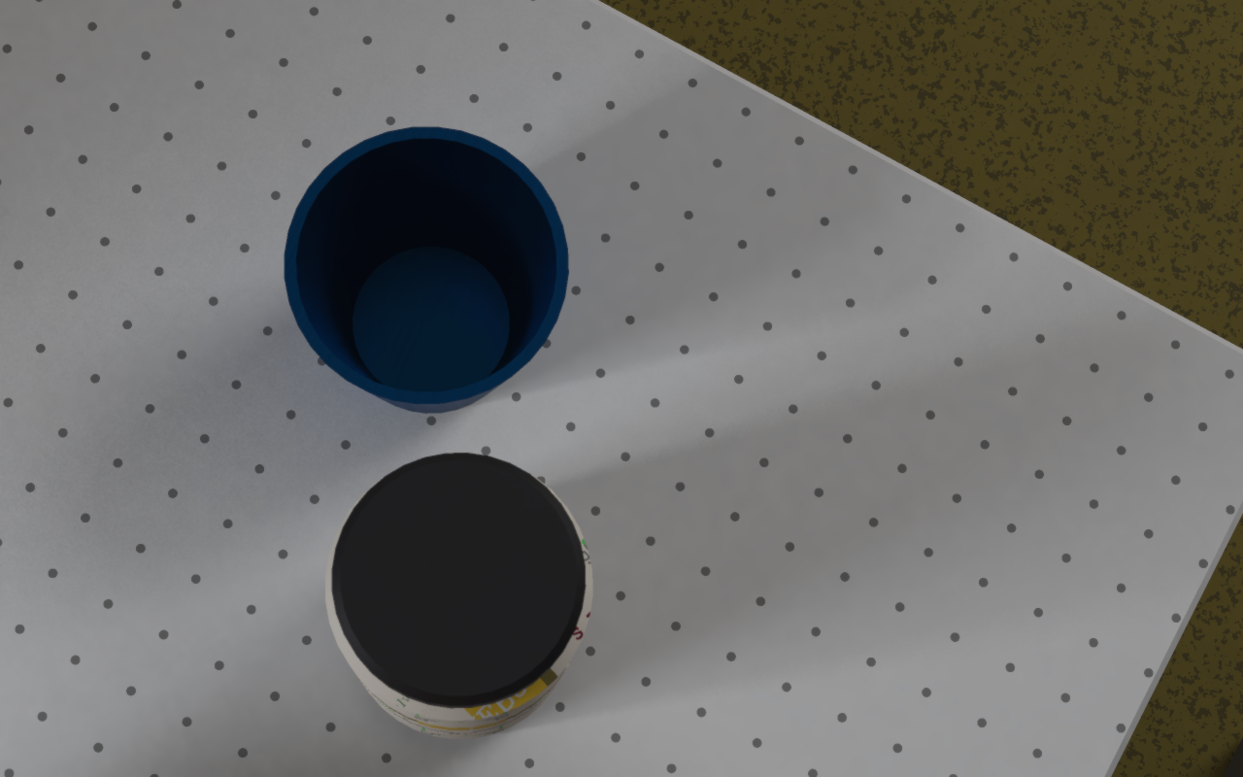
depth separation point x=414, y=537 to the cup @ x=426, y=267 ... 15 cm.
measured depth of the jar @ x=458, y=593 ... 56 cm.
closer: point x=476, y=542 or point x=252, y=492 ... Point x=476, y=542.
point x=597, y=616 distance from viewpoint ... 70 cm.
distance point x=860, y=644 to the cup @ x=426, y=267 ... 16 cm.
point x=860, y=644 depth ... 70 cm.
